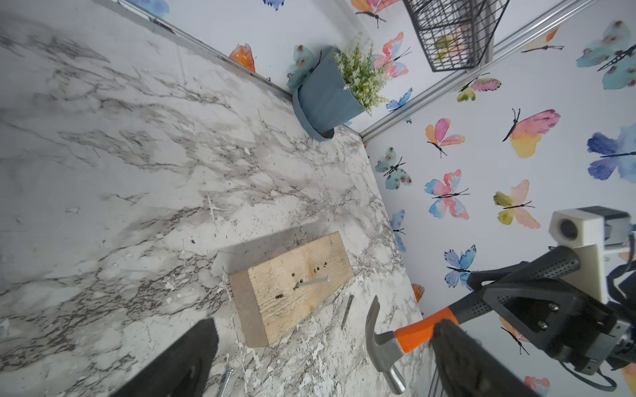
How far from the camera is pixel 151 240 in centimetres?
21.4

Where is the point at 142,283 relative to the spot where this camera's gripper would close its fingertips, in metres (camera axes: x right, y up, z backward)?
(-0.159, -0.017, -0.103)

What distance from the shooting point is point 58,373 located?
15.0 centimetres

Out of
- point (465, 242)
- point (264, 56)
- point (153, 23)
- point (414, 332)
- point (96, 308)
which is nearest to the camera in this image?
point (96, 308)

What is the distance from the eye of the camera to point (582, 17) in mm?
538

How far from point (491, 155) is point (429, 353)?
557mm

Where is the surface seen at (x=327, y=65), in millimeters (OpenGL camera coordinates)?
(12, 243, -426)

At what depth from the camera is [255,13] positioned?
363 mm

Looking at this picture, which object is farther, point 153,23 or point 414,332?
point 153,23

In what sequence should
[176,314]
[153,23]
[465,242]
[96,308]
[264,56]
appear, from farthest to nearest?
1. [465,242]
2. [264,56]
3. [153,23]
4. [176,314]
5. [96,308]

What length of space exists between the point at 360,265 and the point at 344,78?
36.4 centimetres

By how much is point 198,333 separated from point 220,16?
430 mm

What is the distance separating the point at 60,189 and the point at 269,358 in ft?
0.829

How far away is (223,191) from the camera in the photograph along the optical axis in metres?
0.291

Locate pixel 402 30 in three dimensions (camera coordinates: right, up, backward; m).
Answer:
(0.174, 0.344, -0.477)

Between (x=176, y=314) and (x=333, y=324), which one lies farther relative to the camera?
(x=333, y=324)

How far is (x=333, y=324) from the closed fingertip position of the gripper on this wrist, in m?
0.308

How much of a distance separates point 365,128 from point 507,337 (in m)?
0.723

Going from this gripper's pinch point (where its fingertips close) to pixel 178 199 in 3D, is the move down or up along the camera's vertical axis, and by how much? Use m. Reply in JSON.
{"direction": "up", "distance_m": 0.053}

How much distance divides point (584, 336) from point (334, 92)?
1.468 ft

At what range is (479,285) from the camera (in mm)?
286

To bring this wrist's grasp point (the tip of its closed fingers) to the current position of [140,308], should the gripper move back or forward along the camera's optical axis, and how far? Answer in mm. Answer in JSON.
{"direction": "forward", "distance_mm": 97}

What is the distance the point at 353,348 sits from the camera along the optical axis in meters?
0.388

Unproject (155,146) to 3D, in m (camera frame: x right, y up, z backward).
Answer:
(-0.182, 0.057, -0.245)

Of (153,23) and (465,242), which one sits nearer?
(153,23)

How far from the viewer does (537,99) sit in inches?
23.09

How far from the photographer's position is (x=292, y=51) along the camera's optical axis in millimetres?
446
